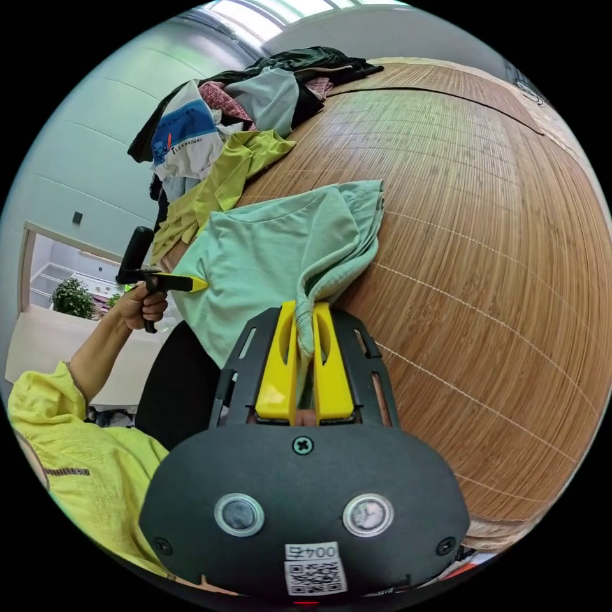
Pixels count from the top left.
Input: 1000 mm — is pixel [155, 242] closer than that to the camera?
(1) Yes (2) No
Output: 1
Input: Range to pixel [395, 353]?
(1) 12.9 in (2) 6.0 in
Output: 2
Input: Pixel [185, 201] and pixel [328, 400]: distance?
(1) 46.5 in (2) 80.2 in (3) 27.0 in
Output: 3
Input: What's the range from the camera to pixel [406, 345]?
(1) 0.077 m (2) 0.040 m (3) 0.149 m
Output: 3
